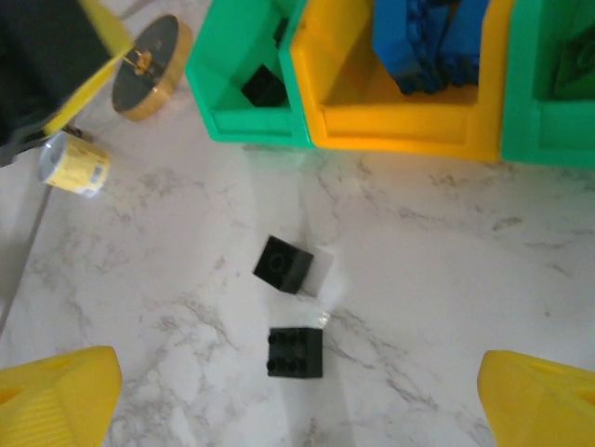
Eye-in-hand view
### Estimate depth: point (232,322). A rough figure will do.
30 cm.

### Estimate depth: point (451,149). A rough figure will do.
20 cm.

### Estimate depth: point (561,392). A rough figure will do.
7 cm.

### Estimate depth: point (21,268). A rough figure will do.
60 cm.

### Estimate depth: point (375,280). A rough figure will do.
24 cm.

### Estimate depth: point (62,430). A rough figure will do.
7 cm.

